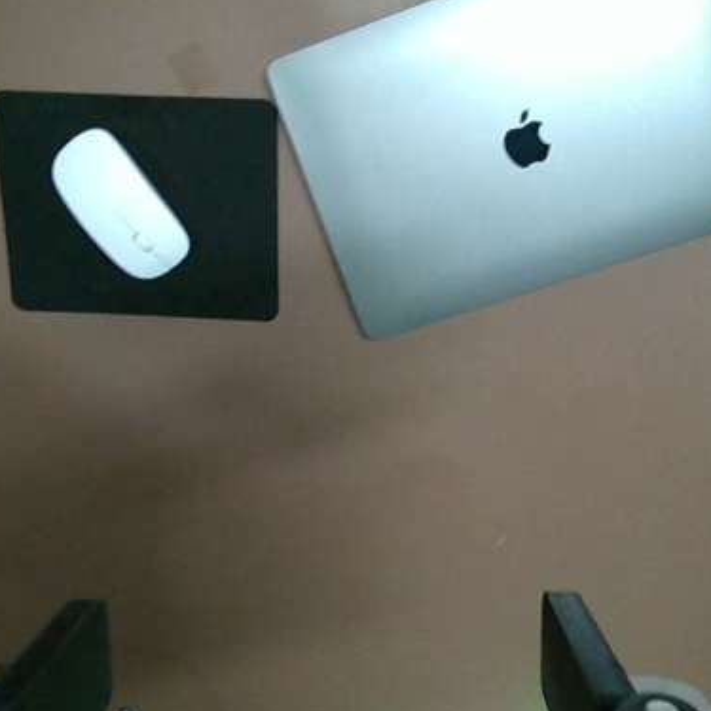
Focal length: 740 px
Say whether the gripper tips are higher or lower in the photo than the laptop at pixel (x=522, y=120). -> Lower
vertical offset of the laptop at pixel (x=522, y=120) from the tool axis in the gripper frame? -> Up: 17.8 cm
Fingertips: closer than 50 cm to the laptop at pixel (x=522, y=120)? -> Yep
